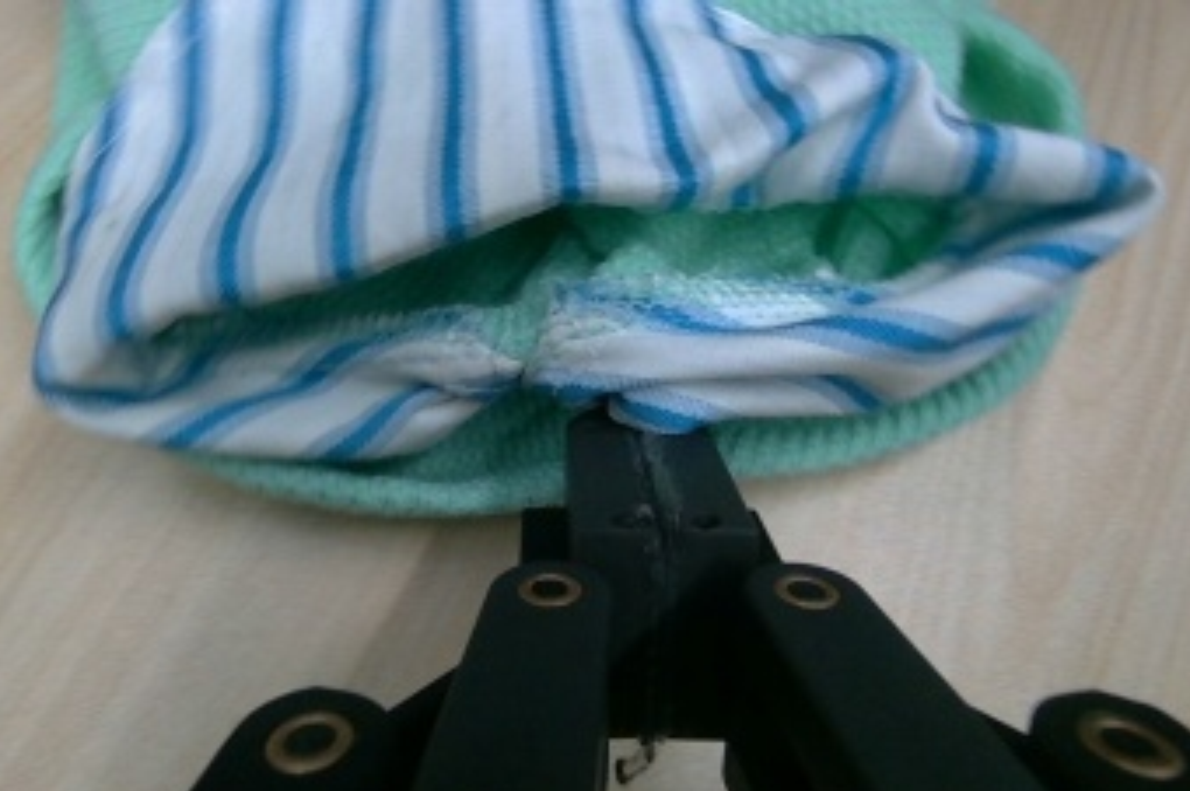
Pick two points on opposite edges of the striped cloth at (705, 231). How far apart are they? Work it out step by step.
True span ≈ 14.0 cm
Opposite edges: (61, 231), (1132, 231)
Span in the image = 1132 - 61 = 1071 px
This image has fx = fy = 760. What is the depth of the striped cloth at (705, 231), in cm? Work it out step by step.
Distance from the camera = focal length * true span / span in the image = 760 * 14.0 / 1071 = 9.9 cm
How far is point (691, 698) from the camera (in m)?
0.078
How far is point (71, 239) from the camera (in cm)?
9.9
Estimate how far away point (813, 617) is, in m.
0.067
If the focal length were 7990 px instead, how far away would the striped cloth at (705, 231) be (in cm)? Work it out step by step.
Distance from the camera = focal length * true span / span in the image = 7990 * 14.0 / 1071 = 104.4 cm
